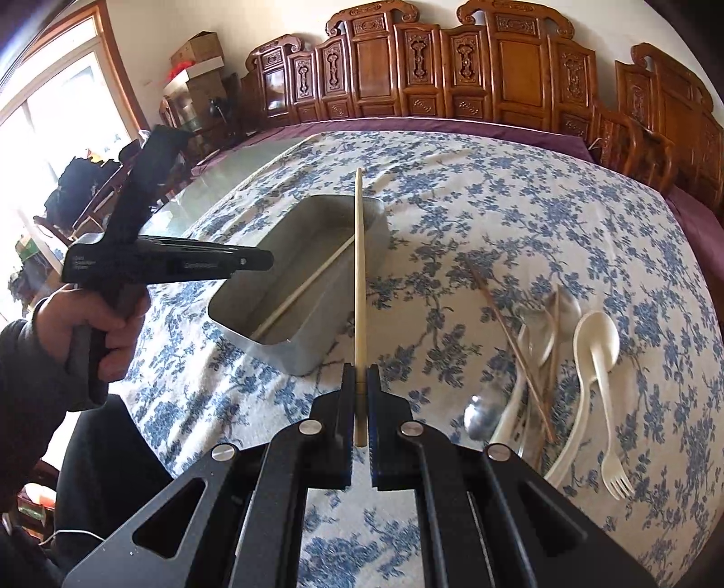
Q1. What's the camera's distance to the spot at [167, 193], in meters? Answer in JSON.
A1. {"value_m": 1.369}

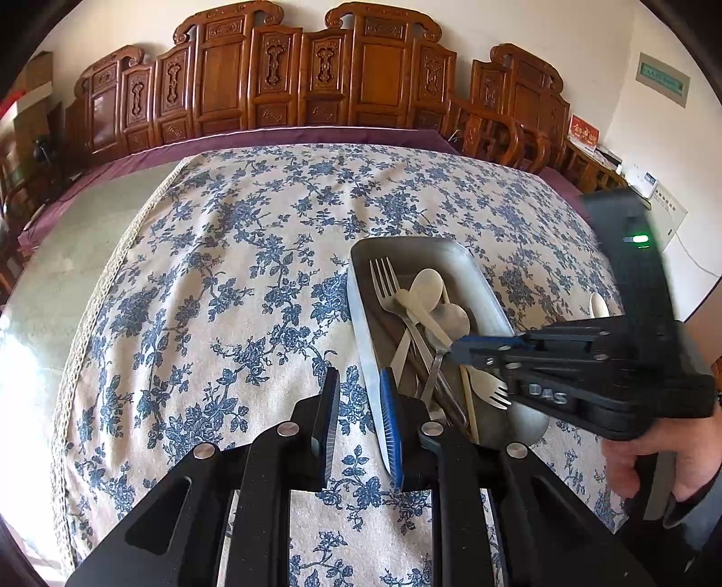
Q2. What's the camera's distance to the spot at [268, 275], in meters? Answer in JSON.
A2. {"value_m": 0.284}

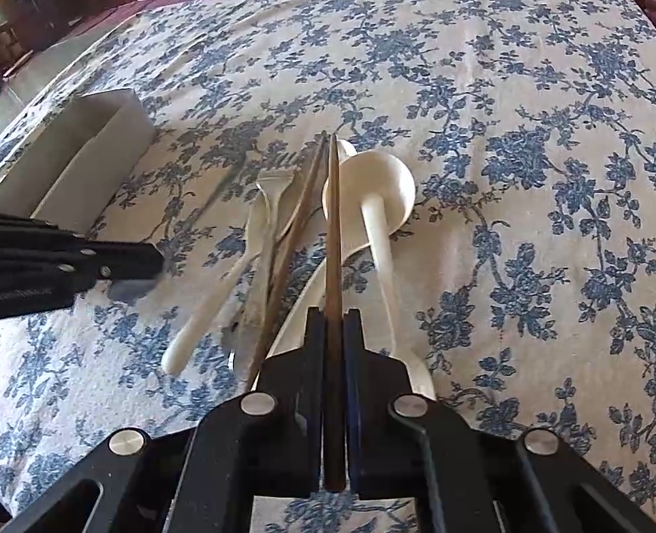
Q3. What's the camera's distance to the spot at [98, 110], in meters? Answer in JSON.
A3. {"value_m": 0.394}

